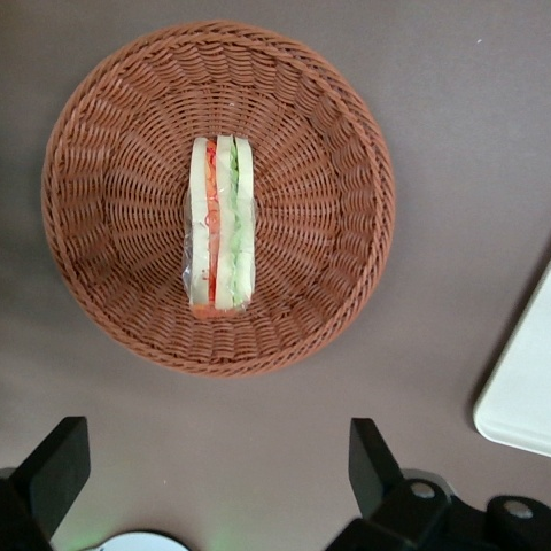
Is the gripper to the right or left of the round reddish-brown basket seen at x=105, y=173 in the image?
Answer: right
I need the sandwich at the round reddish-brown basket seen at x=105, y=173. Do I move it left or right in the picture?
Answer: left
